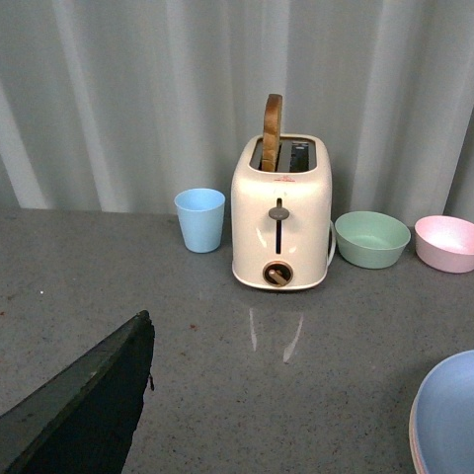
- How far in front of the end effector tip, along its axis, is the light blue plate at pixel (438, 414), in cm? Answer in JSON.
- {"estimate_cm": 17.2}
- How much lateral travel brings the tool tip in line with the light blue plate at pixel (438, 414), in cm? Answer in JSON. Positive means right.
- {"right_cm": 14.9}
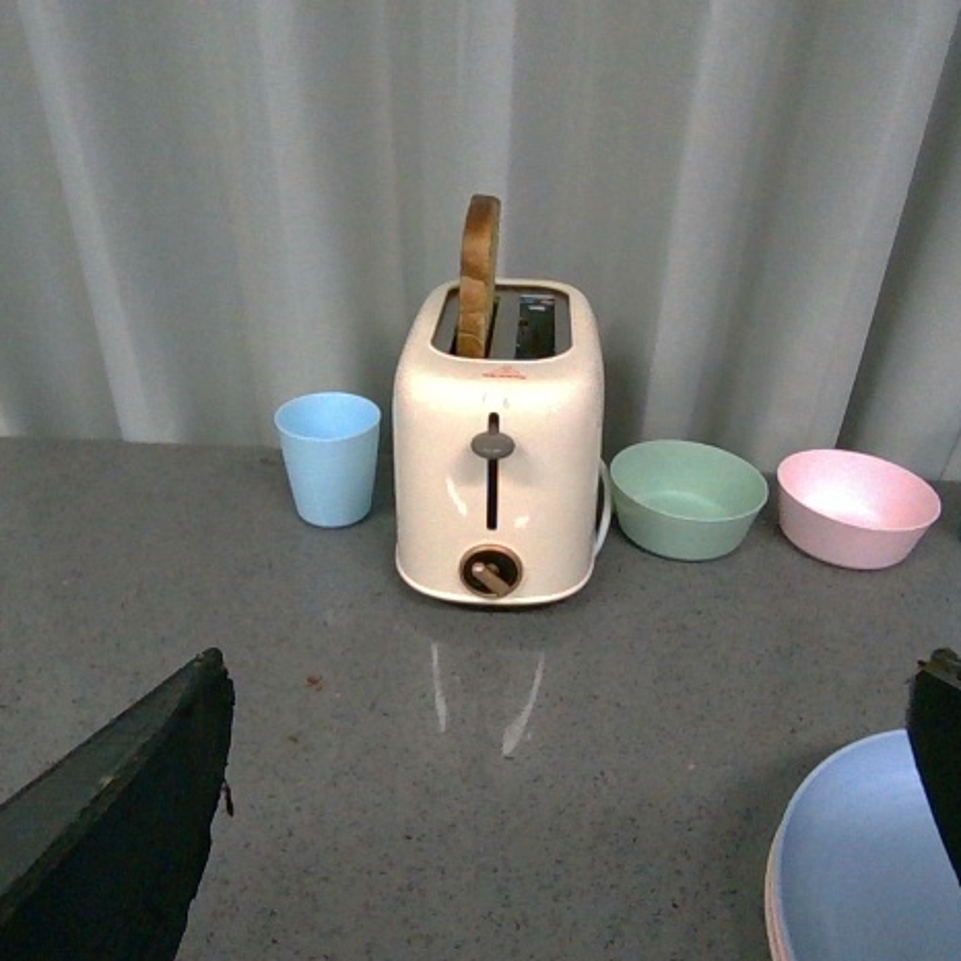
- How far in front of the end effector tip, along its axis, is the light blue plate at pixel (873, 937), in cm? Answer in JSON.
- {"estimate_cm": 13.9}
- How much lateral travel brings the tool tip in line with the light blue plate at pixel (873, 937), in cm? Answer in JSON. Use signs: + is right.
- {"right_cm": 15.9}
